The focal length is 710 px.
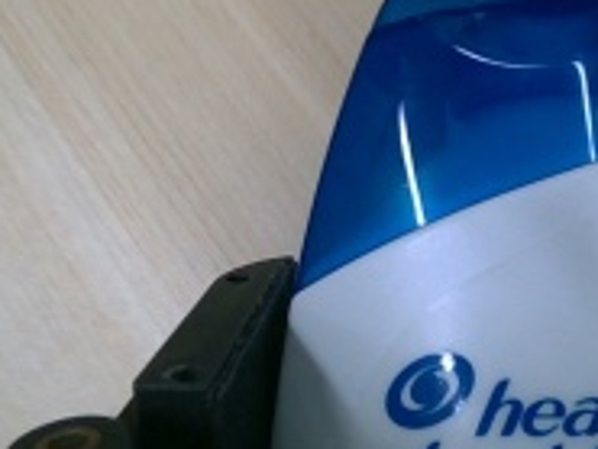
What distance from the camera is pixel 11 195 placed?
0.133 metres

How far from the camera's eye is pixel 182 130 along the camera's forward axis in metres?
0.128

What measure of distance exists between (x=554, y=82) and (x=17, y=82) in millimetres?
102

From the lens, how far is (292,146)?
0.123 m

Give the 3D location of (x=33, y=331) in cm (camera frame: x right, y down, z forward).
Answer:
(-4.4, 1.8, 12.8)

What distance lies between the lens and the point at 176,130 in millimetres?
128

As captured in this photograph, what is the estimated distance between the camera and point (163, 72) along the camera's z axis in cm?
13.0

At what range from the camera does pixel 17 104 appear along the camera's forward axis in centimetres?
13.6

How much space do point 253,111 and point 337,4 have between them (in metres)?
0.024

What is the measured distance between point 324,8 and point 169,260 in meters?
0.051

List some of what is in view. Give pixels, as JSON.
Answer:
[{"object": "shampoo bottle", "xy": [512, 353]}]

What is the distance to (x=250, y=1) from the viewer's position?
0.423 ft

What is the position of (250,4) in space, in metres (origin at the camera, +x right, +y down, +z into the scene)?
(-0.008, -0.039, 0.129)

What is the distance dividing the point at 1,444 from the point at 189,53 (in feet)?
0.242

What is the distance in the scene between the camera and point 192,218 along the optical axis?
0.125 meters
